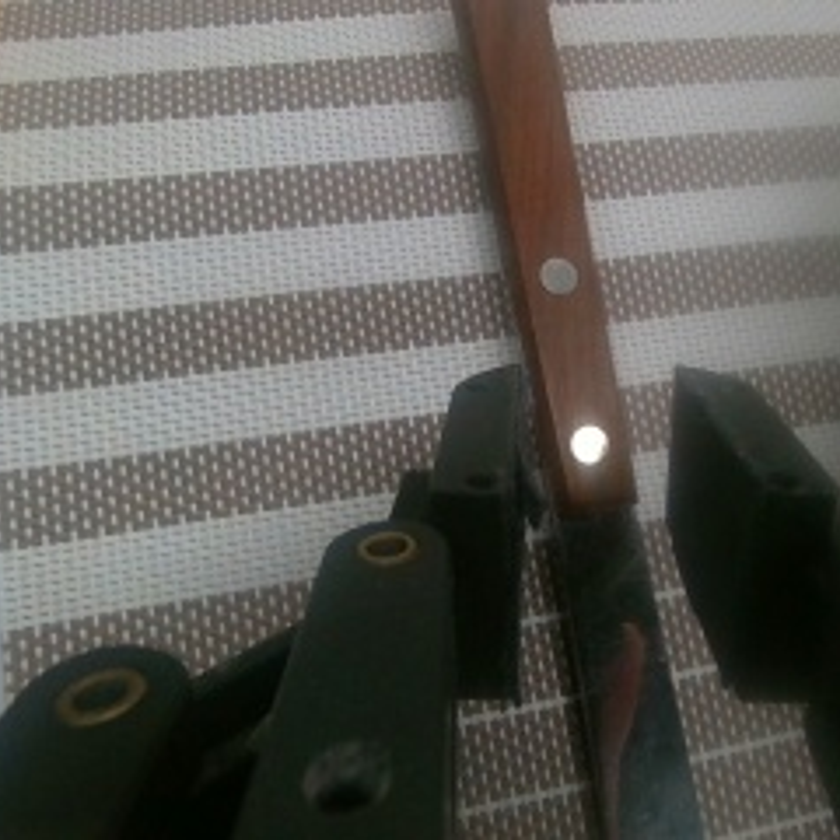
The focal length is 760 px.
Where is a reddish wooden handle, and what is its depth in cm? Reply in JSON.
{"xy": [554, 365], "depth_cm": 10.7}
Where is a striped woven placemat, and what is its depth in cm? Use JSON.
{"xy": [246, 292], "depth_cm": 12.3}
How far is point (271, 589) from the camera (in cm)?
11.5
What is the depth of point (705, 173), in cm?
14.0
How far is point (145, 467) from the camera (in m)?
0.116
